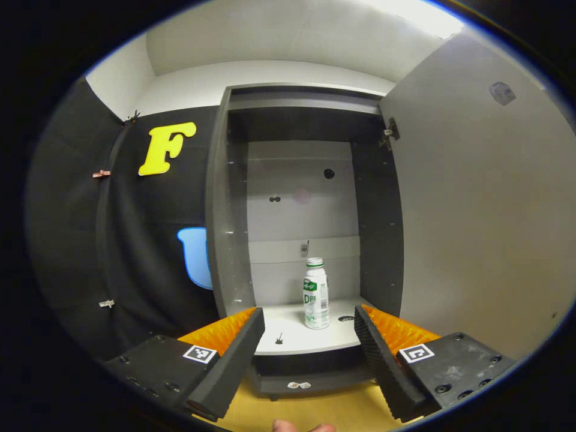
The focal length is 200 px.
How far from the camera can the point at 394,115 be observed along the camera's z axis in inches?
12.52

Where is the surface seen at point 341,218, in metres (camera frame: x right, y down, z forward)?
(0.176, 0.010, 0.618)

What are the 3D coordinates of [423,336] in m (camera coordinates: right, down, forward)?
(0.077, 0.081, 0.070)

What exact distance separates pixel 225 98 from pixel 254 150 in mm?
288

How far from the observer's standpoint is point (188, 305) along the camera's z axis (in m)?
0.69

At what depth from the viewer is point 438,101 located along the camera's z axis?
18.1 cm

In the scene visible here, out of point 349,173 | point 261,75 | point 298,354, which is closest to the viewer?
point 298,354

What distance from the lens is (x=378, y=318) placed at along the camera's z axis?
0.349 feet

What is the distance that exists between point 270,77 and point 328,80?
1.288 ft

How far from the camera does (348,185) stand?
63.2 cm

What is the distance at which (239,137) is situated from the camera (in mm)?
472

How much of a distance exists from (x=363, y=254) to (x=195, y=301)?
0.72m

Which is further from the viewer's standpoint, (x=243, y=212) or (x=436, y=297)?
(x=243, y=212)

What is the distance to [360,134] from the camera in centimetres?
52.6

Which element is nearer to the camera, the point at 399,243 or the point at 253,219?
the point at 399,243

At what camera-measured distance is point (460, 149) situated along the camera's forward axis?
0.17 metres

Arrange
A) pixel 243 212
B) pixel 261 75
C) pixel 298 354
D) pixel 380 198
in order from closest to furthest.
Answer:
pixel 298 354 < pixel 380 198 < pixel 243 212 < pixel 261 75

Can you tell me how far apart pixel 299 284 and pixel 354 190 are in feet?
1.33

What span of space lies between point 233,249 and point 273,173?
1.081 feet

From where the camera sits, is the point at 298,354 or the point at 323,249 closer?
the point at 298,354

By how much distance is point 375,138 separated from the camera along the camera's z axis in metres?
0.43

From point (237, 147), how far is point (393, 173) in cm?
38.6

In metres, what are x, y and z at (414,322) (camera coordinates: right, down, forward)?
(0.243, 0.241, 0.260)
